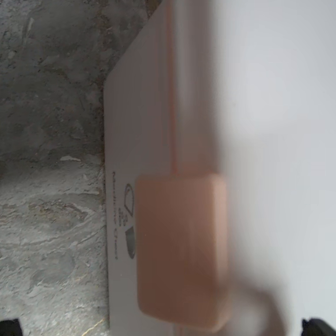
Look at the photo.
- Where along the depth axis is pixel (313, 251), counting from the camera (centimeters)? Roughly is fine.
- Approx. 11 cm.
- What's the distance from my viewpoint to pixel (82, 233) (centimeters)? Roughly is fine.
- Approx. 22 cm.
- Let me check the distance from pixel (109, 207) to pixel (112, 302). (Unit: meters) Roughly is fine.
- Approx. 0.06 m.
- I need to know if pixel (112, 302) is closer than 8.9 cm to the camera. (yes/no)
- No.
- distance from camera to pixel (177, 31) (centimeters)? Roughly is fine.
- Approx. 10 cm.
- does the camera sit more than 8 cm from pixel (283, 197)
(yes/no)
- Yes.
